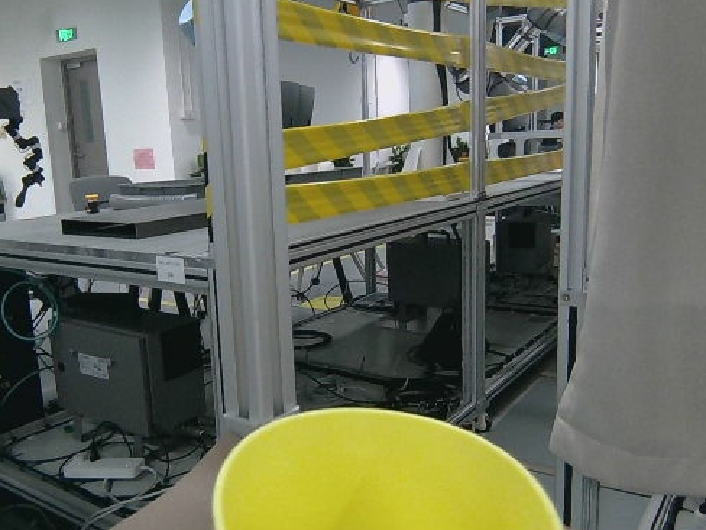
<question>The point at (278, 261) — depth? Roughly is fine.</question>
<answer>The depth is 0.36 meters.</answer>
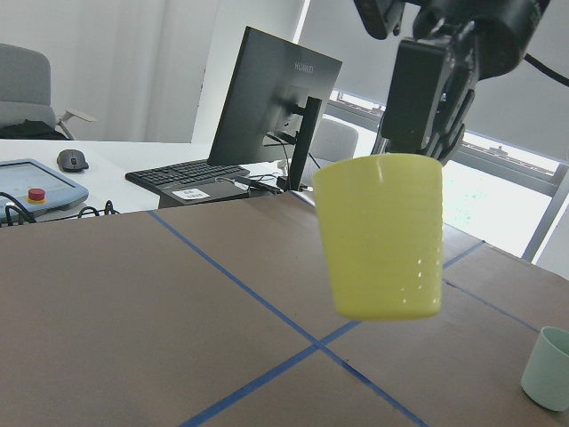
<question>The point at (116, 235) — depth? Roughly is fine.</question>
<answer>The depth is 0.63 meters.</answer>
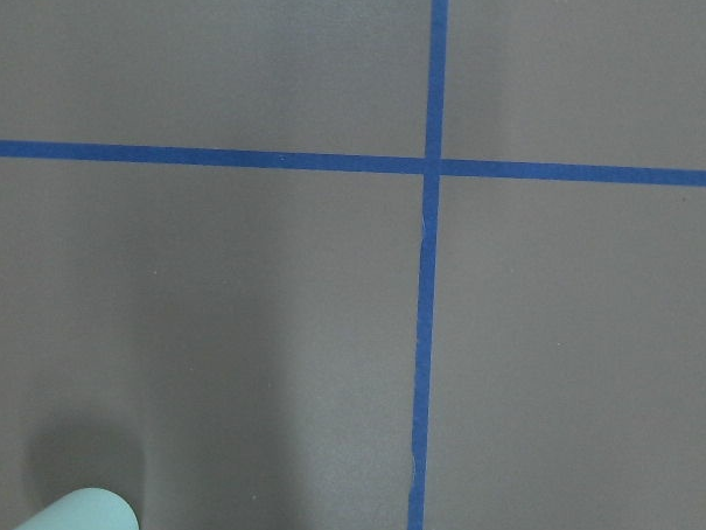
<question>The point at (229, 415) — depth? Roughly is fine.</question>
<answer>The depth is 0.34 meters.</answer>
